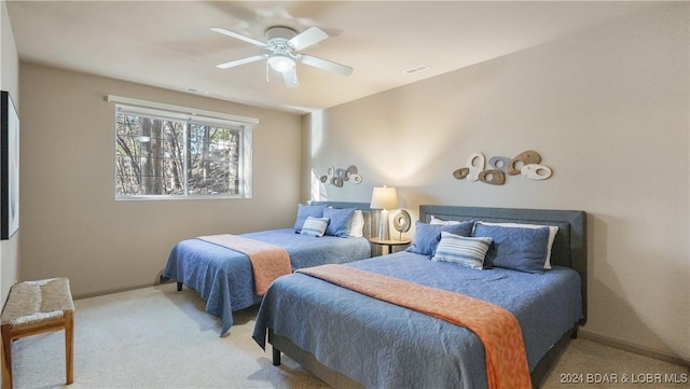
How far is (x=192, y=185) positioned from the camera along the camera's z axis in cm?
466

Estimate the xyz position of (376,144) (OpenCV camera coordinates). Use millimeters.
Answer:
(424, -661, 4465)

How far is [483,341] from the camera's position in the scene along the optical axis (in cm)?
150

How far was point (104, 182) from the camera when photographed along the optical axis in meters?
3.83

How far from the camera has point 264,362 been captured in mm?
2408

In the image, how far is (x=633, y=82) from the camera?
2523 mm

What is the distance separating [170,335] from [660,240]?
152 inches

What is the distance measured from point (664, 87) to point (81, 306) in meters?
5.47

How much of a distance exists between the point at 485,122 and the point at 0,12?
3.78m

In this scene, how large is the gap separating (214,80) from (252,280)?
232 centimetres

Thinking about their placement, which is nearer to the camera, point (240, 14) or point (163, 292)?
point (240, 14)

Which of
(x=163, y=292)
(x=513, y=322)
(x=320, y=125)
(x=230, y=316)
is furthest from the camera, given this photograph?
(x=320, y=125)

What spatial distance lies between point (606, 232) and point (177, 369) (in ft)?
11.1

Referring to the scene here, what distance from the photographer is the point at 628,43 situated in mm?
2537

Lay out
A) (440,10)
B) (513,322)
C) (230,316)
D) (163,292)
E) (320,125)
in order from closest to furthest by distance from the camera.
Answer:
(513,322)
(440,10)
(230,316)
(163,292)
(320,125)

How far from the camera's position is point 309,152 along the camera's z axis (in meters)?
5.52

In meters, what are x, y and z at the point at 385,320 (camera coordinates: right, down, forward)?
(0.20, 0.63, 1.67)

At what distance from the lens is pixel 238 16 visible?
2.44 metres

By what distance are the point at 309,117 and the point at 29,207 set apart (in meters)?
3.65

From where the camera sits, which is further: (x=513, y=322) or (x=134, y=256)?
(x=134, y=256)

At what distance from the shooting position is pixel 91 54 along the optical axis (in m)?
3.13

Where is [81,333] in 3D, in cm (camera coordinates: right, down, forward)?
(-223, 118, 284)

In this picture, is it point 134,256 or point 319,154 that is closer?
point 134,256
